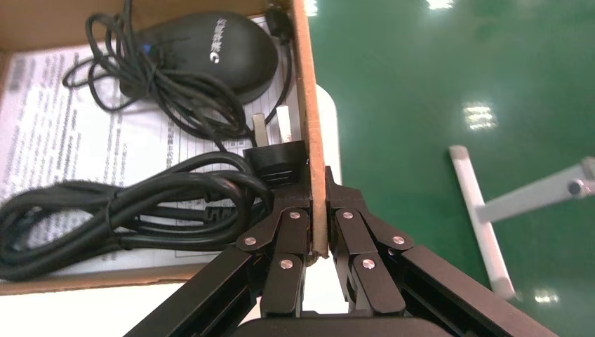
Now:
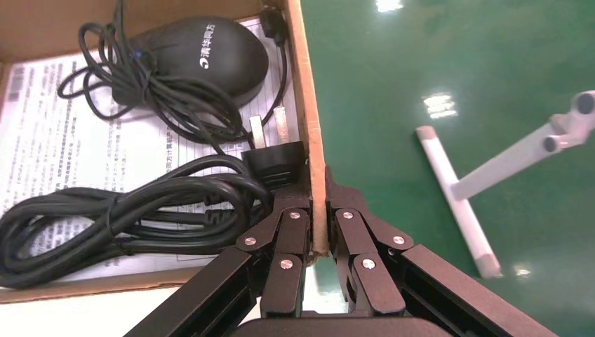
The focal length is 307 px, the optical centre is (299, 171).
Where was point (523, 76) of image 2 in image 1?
[568, 105]
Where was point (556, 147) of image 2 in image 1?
[579, 193]
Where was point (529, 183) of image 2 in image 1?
[558, 214]
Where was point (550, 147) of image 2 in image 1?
[574, 192]
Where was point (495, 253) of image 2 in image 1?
[510, 277]
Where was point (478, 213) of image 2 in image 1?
[500, 237]
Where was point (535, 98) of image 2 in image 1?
[578, 129]
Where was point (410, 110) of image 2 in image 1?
[445, 128]
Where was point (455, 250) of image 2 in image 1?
[473, 270]
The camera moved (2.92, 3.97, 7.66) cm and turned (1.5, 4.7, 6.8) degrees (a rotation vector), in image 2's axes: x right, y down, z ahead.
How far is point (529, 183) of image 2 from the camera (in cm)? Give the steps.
Same point in image 1: (558, 214)
Lens distortion: small
Corrected for the turn = (558, 214) rotated by (-1.5, -4.7, -6.8) degrees = (522, 192)
Shift in y = 192 - 183 = 9 px, too small to triangulate
Estimated depth ≈ 118.7 cm
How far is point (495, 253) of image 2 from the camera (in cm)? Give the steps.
Same point in image 1: (510, 277)
Lens distortion: small
Corrected for the turn = (510, 277) rotated by (-1.5, -4.7, -6.8) degrees = (487, 257)
Shift in x = 487 - 495 = -8 px, too small to triangulate
Estimated depth ≈ 109.0 cm
